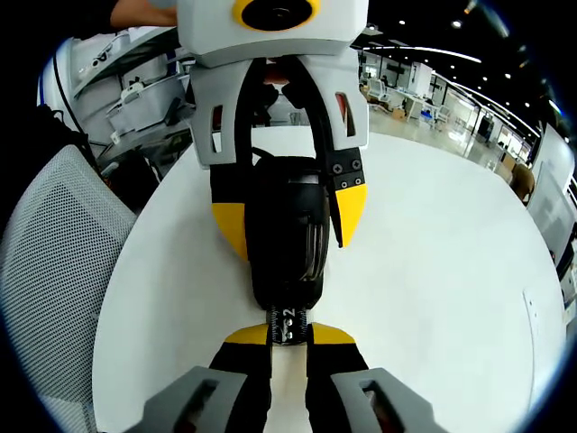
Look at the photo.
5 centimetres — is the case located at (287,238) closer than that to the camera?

no

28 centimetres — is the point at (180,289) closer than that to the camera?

yes

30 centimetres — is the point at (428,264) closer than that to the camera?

yes

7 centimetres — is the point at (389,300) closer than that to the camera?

no

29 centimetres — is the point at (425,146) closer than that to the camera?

no

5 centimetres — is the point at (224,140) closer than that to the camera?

no

